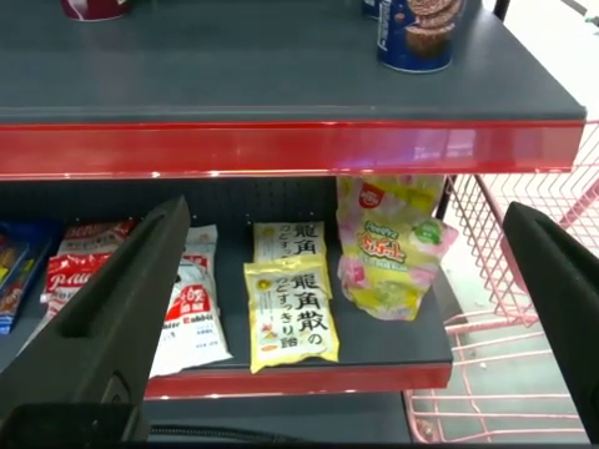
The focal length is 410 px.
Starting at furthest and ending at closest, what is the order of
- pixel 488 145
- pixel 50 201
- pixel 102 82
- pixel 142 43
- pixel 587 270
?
pixel 50 201 > pixel 142 43 > pixel 102 82 > pixel 488 145 > pixel 587 270

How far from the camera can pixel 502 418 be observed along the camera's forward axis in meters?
0.925

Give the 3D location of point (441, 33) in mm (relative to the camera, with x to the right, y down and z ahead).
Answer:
(110, -149, 317)

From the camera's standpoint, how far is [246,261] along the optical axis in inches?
28.20

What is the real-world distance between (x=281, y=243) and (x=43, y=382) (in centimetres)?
65.3

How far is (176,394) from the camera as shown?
58.2cm

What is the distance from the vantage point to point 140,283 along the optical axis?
3.70 inches

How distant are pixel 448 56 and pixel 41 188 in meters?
0.678

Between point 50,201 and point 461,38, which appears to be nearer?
point 461,38

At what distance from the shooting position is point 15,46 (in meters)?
0.394

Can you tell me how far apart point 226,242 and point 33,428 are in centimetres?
69.1

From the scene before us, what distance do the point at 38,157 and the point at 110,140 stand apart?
5.3 cm

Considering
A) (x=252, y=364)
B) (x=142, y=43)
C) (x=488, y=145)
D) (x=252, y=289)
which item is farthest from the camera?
(x=252, y=289)

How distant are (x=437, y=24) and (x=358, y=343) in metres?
0.447

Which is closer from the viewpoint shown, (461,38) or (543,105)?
(543,105)

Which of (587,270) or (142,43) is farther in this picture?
(142,43)

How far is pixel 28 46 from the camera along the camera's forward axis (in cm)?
39.4

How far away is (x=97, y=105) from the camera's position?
300 mm

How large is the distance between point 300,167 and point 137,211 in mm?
535

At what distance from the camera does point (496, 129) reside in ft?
0.947

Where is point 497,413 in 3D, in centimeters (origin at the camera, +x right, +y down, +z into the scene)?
(46.6, 44.7, 93.6)

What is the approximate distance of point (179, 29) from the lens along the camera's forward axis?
0.421 metres

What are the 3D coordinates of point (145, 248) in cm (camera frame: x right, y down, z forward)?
(-3.9, 0.6, 10.5)
